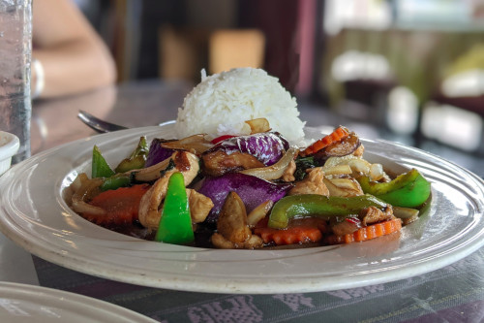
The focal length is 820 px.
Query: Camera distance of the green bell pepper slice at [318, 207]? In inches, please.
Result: 17.1 inches
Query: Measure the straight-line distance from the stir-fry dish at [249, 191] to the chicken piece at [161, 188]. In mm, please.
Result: 52 millimetres
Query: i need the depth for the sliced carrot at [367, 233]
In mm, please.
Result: 402 millimetres
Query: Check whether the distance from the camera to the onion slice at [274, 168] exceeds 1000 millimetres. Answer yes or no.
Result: no
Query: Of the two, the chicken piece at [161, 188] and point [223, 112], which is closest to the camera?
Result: the chicken piece at [161, 188]
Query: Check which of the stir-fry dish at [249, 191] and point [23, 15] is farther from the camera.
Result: point [23, 15]
